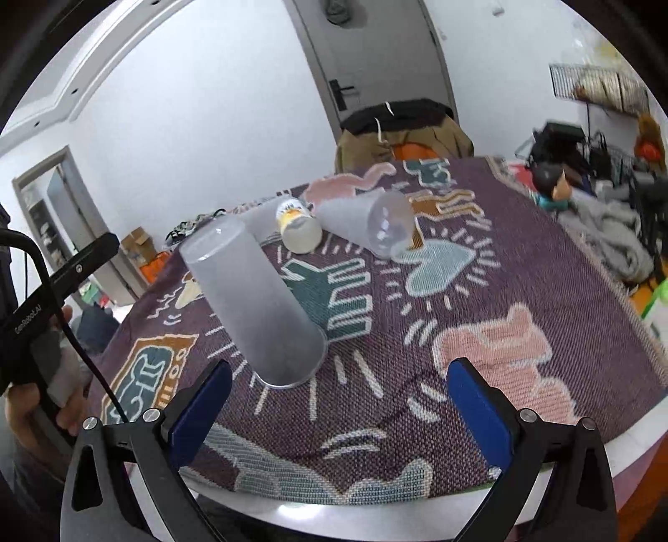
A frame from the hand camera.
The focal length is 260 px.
Locate the purple patterned cloth and estimate the distance from the camera (cm). It may not be in the frame, in which case answer "unknown". Answer: x=522, y=292, 21.4 cm
Find the distance between point x=509, y=385 and point x=390, y=344. Answer: 11.4 cm
Is point x=178, y=171 less than 400 cm out from the lens? True or false? Answer: True
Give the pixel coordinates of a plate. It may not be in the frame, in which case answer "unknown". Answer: unknown
